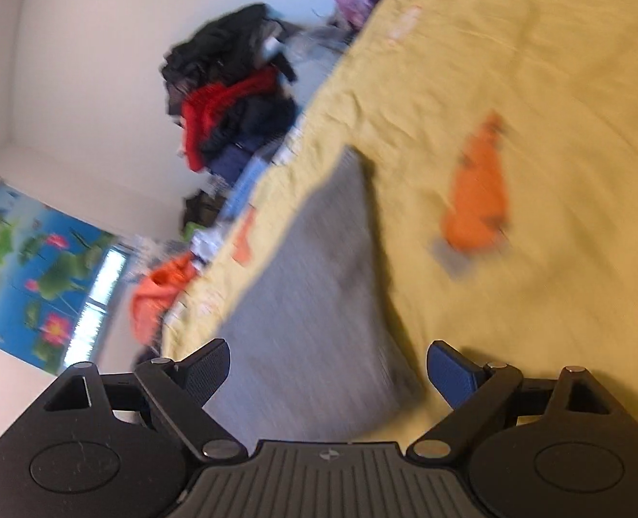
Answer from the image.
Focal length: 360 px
Input: Range to the spot at pixel column 448, row 473? In inches, please. No need to be exact. Leave out the unit.
Output: 2
Input: Estimate how far from the lens the spot at pixel column 31, row 381 is. In inches, please. No need to be exact. Leave out the unit.
Output: 63
Input: whats closer to the camera the spot at pixel column 302, row 178 or the spot at pixel column 105, row 311
Output: spot at pixel column 302, row 178
Input: What is the Euclidean distance between the spot at pixel column 285, row 4 and the spot at pixel column 448, row 473? In inches, please. No need to be exact. Leave out the unit.
Output: 88
Input: farther from camera: the spot at pixel column 285, row 4 or the spot at pixel column 608, row 354?
Output: spot at pixel column 285, row 4
Input: Would you say the spot at pixel column 452, row 293 lies more than 2 inches from where the camera is? Answer yes or no.
Output: yes
Input: What's the as-the-crow-flies distance from the spot at pixel column 105, row 311 to the spot at pixel column 452, row 293? In inches, please. No need to be exact. Leave out the unit.
Output: 101
